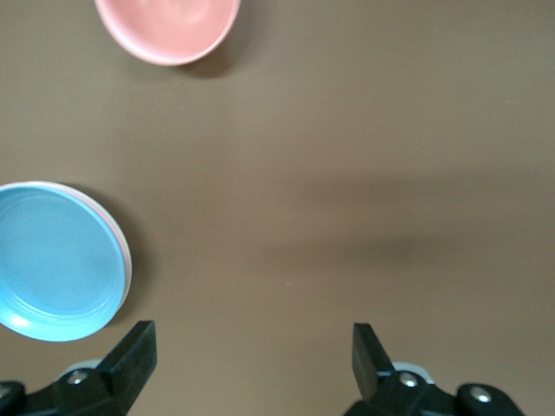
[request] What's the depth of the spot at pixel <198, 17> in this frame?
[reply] Somewhere near 358mm.
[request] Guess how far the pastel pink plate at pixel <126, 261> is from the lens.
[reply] Approximately 398mm.
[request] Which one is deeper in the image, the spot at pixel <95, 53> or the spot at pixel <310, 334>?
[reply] The spot at pixel <310, 334>.
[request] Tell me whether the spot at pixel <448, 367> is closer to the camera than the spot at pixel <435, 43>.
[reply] no
